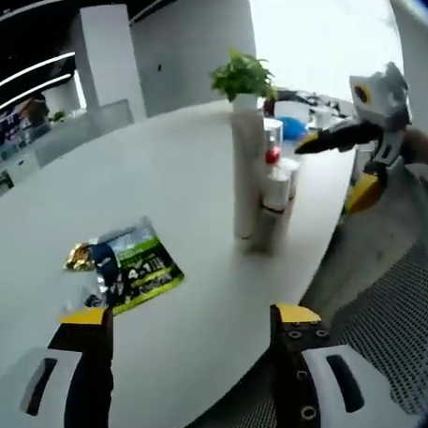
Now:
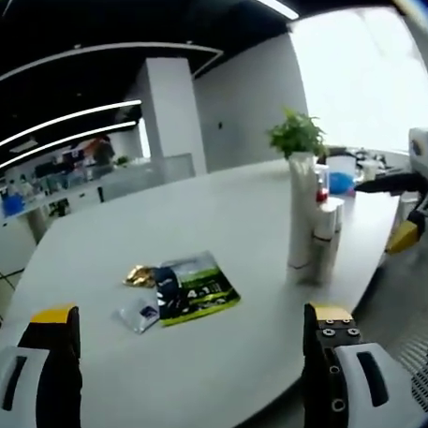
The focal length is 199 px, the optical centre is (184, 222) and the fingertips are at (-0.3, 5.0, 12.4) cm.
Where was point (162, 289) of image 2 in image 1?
[102, 271]
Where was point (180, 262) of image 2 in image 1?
[117, 235]
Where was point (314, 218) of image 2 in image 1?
[263, 185]
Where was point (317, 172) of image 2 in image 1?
[268, 129]
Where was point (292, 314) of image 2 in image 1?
[243, 291]
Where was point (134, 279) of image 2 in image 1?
[74, 262]
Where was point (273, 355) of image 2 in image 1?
[227, 341]
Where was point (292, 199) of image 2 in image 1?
[237, 165]
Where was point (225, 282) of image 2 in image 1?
[166, 256]
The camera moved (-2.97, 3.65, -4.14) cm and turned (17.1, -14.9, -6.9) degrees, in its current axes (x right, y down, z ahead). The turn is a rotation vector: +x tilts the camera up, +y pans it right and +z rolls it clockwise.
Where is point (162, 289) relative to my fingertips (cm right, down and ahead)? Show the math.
Match in image 1: (102, 271)
Lens distortion: small
Corrected for the turn = (102, 271) rotated by (-17.1, 14.9, 6.9) degrees = (143, 326)
Shift in y = 326 − 289 = 37 px
Pixels from centre = 326 − 222 = 104 px
Depth = (focal length × move down − pixels from centre × move ahead) / shift = (199 × 3.65 − 104 × (-4.14)) / 37 = (726.35 − (-430.56)) / 37 = 1156.91 / 37 = 31.3 cm
Right of the camera ≈ -3.7 cm
Down from the camera ≈ 11.1 cm
From the fingertips = (right, down, depth) − fingertips = (-3.7, 11.1, 31.3) − (-0.3, 5.0, 12.4) = (-3.4, 6.1, 18.9) cm
Between the fingers? no
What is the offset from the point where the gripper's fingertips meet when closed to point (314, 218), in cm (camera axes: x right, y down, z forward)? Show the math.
Match in image 1: (263, 185)
Lens distortion: large, but it has little effect on this depth
Corrected for the turn = (263, 185) rotated by (-17.1, 14.9, 6.9) degrees = (332, 259)
Shift in y = 259 − 218 = 41 px
Pixels from centre = 259 − 222 = 37 px
Depth = (focal length × move down − pixels from centre × move ahead) / shift = (199 × 3.65 − 37 × (-4.14)) / 41 = (726.35 − (-153.18)) / 41 = 879.53 / 41 = 21.5 cm
Right of the camera ≈ 16.5 cm
Down from the camera ≈ -0.5 cm
From the fingertips = (right, down, depth) − fingertips = (16.5, -0.5, 21.5) − (-0.3, 5.0, 12.4) = (16.8, -5.5, 9.1) cm
Between the fingers? no
